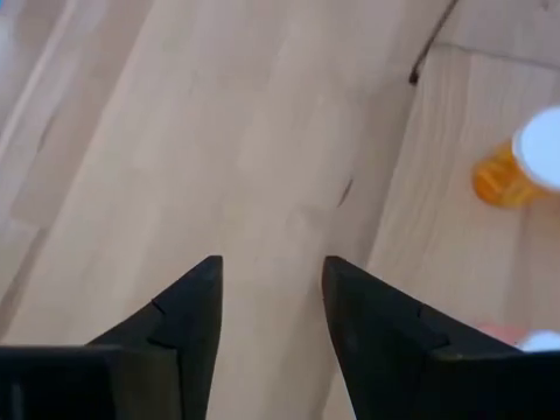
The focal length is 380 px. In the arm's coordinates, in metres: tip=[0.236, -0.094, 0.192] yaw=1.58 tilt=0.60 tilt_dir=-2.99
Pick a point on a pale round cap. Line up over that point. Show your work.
Pale round cap: pixel (559, 145)
Where the gripper would land: (276, 298)
Offset right in the image ≈ 0.148 m
Offset up in the image ≈ 0.072 m
Image right, in the arm's axes = (cos(yaw), sin(yaw)) = (cos(1.58), sin(1.58)) = (-0.009, 1.000)
Image up, in the arm's axes = (-sin(yaw), cos(yaw)) = (-1.000, -0.009)
Move = offset right × image right + offset up × image up = 0.148 × (-0.009, 1.000) + 0.072 × (-1.000, -0.009) = (-0.073, 0.147) m
Goal = tip + move = (0.236, -0.094) + (-0.073, 0.147) = (0.163, 0.053) m
Length of the move = √((-0.073)² + 0.147²) = 0.164 m
Lined up before moving (within 0.02 m)? 0.164 ≥ 0.02, so no
